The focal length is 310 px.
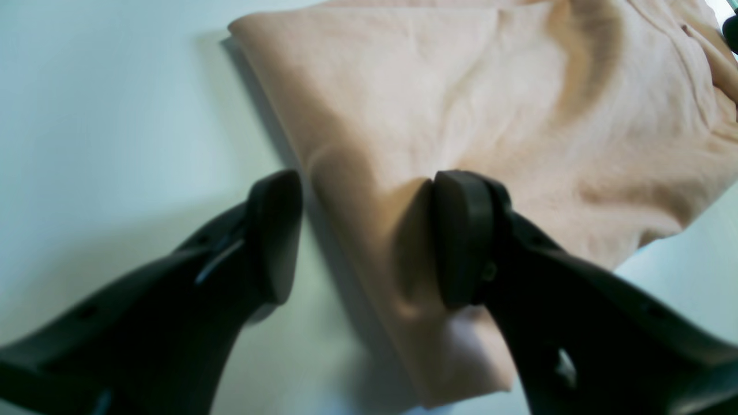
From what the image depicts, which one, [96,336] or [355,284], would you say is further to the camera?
[355,284]

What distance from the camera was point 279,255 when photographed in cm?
9.0

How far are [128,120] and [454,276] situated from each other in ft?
0.41

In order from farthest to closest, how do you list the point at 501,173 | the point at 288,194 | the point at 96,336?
the point at 501,173
the point at 288,194
the point at 96,336

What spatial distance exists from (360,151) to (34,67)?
0.12 meters

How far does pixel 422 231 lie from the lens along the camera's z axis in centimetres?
10.6

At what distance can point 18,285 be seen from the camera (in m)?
0.09

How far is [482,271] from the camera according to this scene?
8.5cm

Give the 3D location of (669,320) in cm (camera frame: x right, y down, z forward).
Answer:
(5.0, 1.9, 5.2)

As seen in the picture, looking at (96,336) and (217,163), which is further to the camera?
(217,163)

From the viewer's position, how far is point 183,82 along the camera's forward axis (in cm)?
12.3

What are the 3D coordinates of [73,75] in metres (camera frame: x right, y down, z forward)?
(-0.112, -0.050, 0.114)

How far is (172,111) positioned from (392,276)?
10.3 cm

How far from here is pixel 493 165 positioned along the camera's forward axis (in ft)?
0.44

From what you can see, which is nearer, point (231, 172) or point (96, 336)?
point (96, 336)

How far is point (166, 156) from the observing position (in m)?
0.11

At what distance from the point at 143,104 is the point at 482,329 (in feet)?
0.48

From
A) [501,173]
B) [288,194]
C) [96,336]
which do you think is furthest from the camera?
[501,173]

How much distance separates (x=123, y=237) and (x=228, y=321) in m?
0.06

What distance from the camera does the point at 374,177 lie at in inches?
4.05

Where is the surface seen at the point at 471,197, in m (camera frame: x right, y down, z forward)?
(0.025, -0.003, 0.081)

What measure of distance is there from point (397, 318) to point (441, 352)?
0.057 feet

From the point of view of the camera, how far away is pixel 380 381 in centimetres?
10.9
